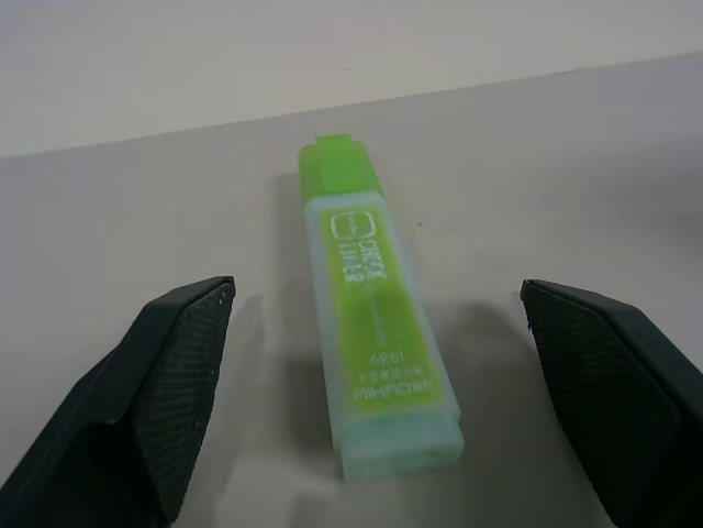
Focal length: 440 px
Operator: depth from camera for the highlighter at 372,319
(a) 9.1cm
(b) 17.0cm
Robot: (a) 9.1cm
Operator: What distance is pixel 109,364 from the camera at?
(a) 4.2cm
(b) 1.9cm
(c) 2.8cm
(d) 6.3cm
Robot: (d) 6.3cm
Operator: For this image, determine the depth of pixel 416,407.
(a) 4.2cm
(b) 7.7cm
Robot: (b) 7.7cm
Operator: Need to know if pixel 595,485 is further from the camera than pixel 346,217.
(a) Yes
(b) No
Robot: (b) No
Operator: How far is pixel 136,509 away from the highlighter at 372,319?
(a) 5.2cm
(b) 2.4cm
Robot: (a) 5.2cm
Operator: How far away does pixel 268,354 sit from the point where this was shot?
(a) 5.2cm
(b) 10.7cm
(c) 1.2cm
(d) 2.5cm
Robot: (b) 10.7cm
